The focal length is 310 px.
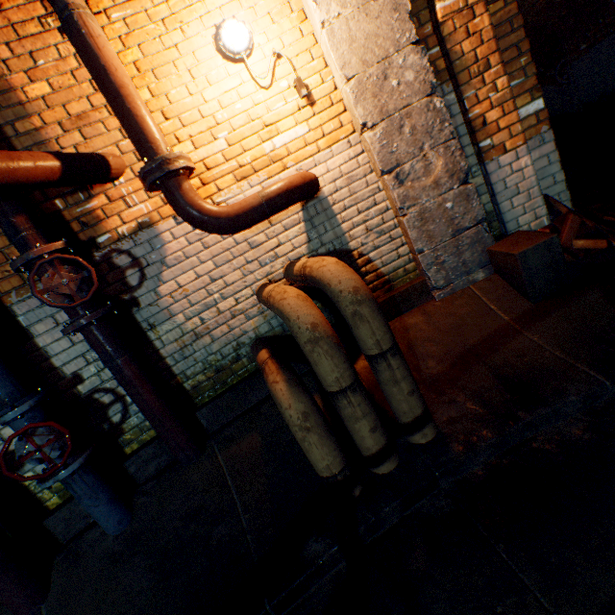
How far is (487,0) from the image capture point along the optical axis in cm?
236

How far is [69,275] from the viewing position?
1966mm

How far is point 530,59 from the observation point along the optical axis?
256cm

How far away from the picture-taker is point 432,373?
8.03 ft

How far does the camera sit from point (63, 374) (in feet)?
7.80

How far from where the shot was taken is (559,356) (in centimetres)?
207

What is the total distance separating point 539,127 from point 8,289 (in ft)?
14.7

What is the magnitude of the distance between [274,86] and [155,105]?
3.18 ft

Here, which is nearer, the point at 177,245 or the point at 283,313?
the point at 283,313

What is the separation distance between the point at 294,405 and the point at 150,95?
2.59 meters

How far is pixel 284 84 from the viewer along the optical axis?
257 centimetres

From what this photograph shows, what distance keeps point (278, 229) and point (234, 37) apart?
1.45 meters

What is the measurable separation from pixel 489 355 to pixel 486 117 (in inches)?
77.5

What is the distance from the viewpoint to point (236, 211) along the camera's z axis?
7.52ft

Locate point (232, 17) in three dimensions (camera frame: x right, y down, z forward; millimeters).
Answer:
(-595, -2286, 2426)

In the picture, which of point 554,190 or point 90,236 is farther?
point 554,190

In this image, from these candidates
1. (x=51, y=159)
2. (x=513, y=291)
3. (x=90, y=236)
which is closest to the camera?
(x=51, y=159)

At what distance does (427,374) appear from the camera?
8.08 ft

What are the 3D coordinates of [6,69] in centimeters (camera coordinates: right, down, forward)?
(-211, -166, 215)

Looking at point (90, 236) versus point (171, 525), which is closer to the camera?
point (171, 525)

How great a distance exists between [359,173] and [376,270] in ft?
2.96

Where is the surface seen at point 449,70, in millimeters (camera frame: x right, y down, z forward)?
(1178, -1968, 2555)

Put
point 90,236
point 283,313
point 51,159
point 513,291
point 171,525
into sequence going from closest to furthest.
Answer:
point 283,313 < point 51,159 < point 171,525 < point 90,236 < point 513,291
